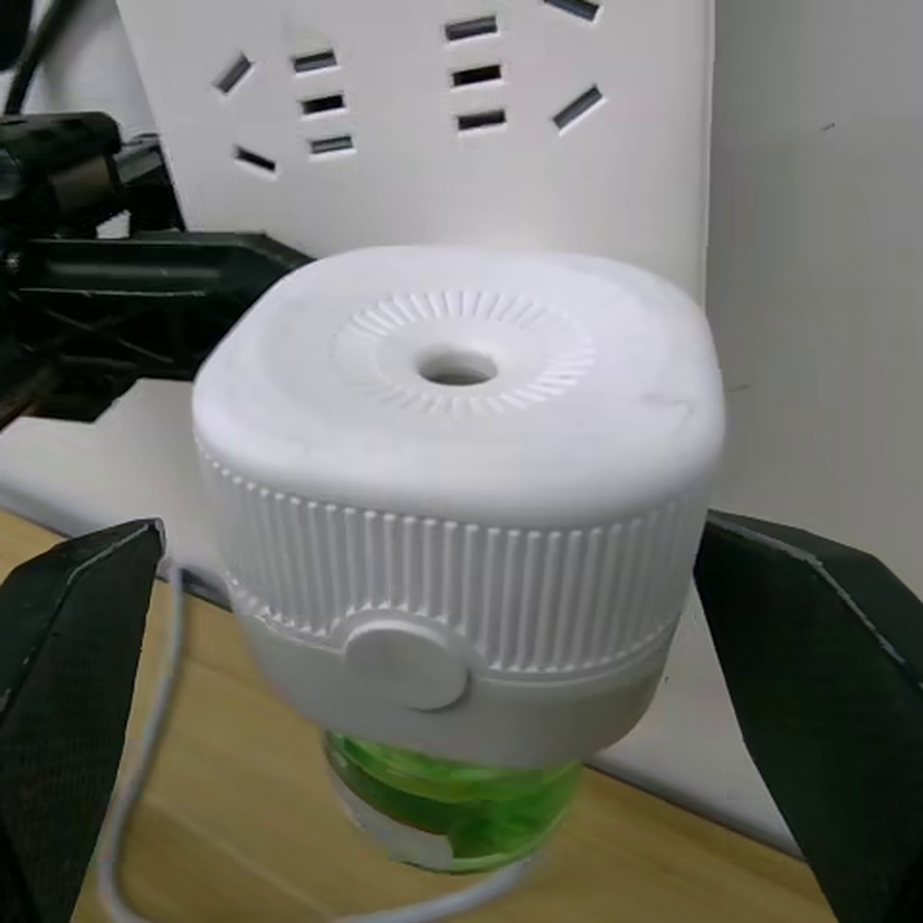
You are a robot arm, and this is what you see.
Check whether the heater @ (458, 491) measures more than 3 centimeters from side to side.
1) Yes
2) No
1
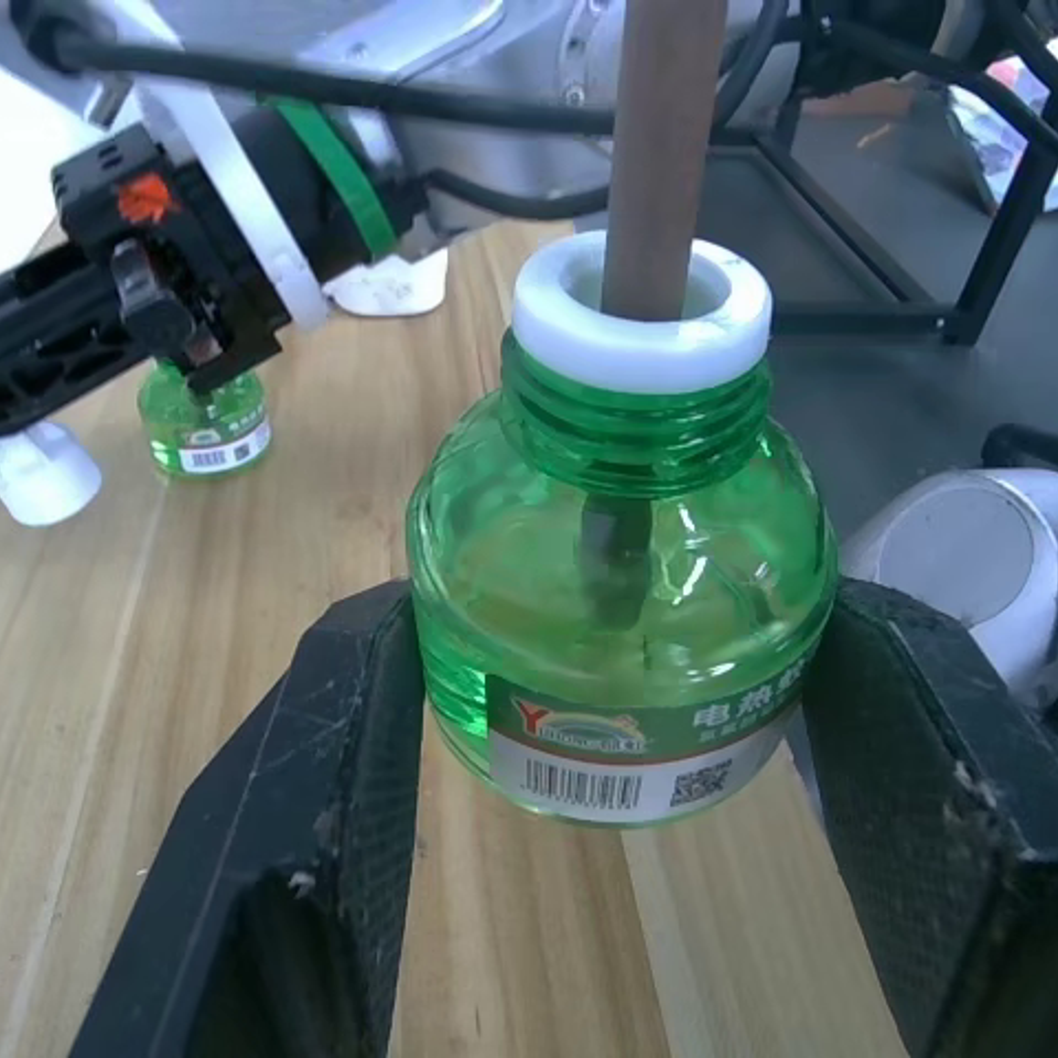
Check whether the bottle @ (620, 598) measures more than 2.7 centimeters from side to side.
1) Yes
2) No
1
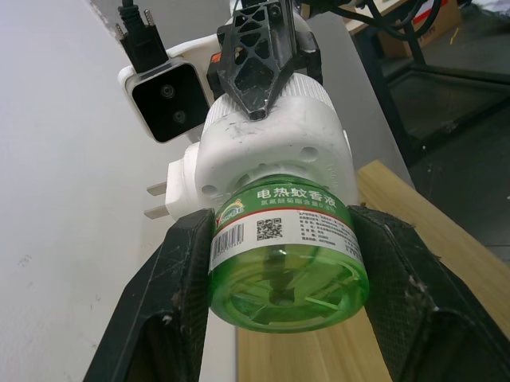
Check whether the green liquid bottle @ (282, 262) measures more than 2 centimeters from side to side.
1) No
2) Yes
2
